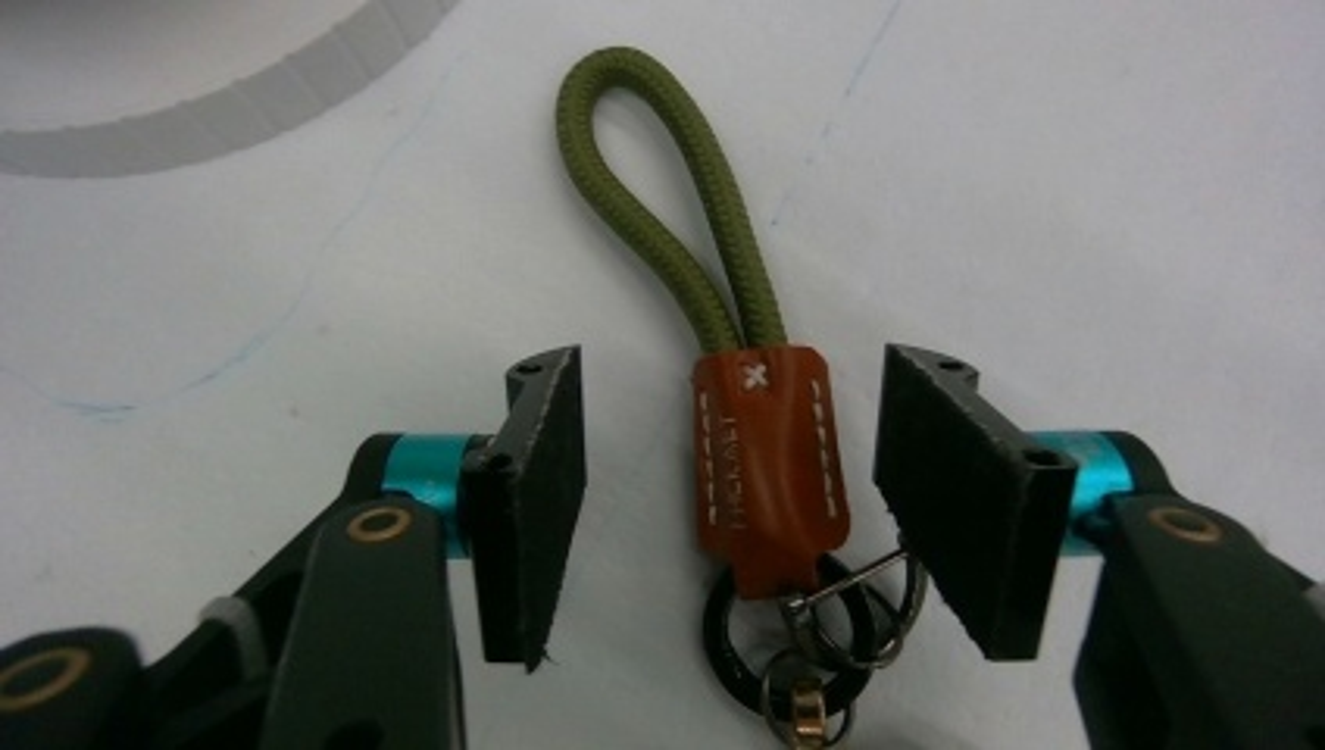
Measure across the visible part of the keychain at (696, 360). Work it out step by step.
True size ≈ 11.9 cm
Edge pixels: (565, 76), (853, 697)
Size in the image = √((853 − 565)² + (697 − 76)²) = 685 px
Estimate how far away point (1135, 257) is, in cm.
12.6
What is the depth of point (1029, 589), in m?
0.069
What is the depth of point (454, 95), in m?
0.134
